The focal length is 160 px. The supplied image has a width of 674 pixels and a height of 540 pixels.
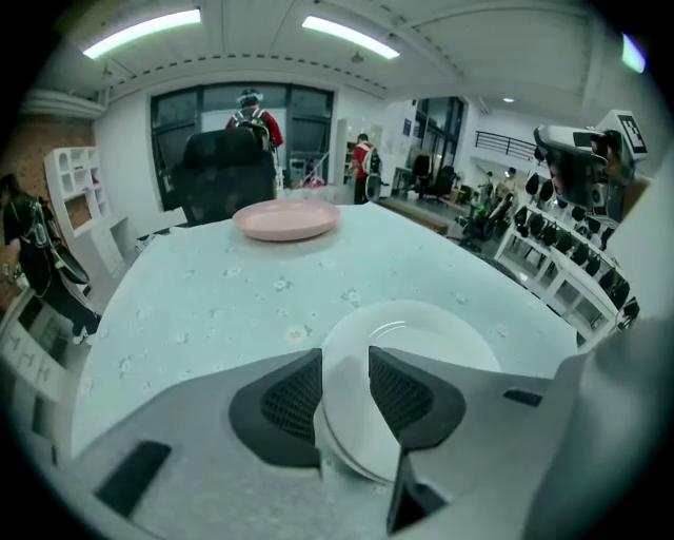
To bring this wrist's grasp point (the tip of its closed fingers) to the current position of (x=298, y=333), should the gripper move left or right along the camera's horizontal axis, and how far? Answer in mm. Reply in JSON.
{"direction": "left", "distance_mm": 52}

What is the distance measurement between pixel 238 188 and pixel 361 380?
0.901 meters

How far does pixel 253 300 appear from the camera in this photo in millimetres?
177

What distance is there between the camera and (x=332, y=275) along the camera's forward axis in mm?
228

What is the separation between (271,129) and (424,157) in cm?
491.8

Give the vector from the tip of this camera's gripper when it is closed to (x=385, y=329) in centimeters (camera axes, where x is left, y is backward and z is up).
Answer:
(-3.6, -4.3, -0.6)

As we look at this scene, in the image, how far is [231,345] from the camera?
12.8 cm

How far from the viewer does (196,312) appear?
0.490 ft

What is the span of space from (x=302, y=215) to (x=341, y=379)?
389 millimetres

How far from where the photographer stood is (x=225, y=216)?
0.660m

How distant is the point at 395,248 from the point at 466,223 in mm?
2499

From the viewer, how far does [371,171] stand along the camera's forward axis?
2.278m

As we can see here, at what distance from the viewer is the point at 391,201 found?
350.2cm

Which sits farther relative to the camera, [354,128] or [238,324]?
[354,128]

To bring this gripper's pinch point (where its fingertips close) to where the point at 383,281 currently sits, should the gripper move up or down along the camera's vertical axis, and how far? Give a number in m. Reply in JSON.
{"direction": "up", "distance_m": 0.038}

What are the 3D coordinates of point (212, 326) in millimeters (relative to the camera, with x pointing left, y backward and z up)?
(142, -140, -61)

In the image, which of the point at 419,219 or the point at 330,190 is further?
the point at 330,190

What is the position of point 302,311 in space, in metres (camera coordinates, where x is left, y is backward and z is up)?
(0.045, -0.173, -0.046)

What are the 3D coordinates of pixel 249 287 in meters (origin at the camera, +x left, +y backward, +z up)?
(0.124, -0.194, -0.022)

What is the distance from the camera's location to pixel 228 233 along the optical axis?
31.4 centimetres

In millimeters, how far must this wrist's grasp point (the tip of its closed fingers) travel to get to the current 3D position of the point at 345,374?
31

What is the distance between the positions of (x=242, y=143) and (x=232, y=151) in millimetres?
60

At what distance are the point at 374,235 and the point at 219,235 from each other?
35.3cm

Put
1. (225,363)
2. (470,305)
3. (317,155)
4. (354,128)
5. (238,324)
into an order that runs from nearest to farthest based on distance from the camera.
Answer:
(225,363), (238,324), (470,305), (354,128), (317,155)

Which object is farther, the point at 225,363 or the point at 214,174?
the point at 214,174

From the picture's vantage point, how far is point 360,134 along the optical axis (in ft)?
7.950

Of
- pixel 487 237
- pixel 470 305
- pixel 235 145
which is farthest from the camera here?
pixel 487 237
